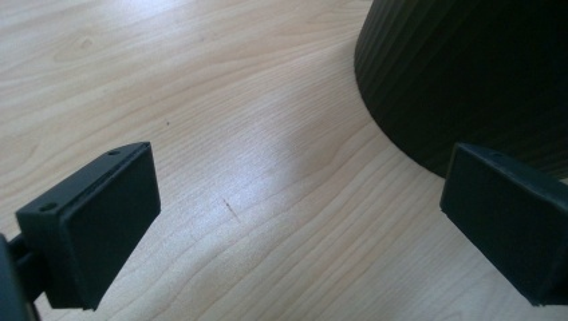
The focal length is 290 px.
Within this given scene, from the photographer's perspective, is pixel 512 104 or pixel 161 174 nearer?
pixel 512 104

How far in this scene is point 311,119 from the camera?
0.216 metres

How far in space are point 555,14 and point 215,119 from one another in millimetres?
181

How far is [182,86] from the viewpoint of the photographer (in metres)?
0.211

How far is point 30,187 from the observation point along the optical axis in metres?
0.169

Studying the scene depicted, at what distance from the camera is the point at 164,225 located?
0.564ft

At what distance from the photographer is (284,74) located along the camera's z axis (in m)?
0.229

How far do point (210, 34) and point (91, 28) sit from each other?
0.291ft

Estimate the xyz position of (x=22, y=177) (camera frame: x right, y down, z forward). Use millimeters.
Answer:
(-155, 10, 171)

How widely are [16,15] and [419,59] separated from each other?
0.935 ft

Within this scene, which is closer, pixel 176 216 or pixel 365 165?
pixel 176 216

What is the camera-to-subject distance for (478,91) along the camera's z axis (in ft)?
0.492

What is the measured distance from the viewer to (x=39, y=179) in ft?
0.562

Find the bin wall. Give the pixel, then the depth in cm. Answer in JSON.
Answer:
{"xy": [469, 74], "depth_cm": 14.8}

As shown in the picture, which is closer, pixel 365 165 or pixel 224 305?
pixel 224 305

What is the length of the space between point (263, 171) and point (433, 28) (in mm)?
129

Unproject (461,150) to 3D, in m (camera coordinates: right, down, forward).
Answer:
(0.050, -0.003, 0.082)

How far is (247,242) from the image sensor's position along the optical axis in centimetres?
17.5
